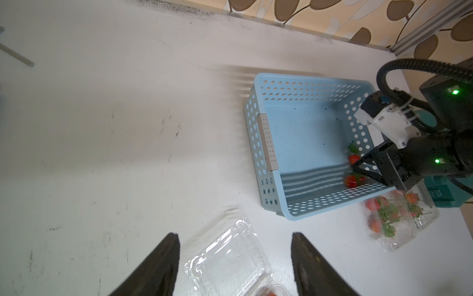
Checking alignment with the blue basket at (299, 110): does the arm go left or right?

right

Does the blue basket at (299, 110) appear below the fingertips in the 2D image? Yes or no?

no

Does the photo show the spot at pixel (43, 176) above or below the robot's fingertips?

above

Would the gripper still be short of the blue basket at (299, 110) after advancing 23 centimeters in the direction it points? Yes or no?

yes

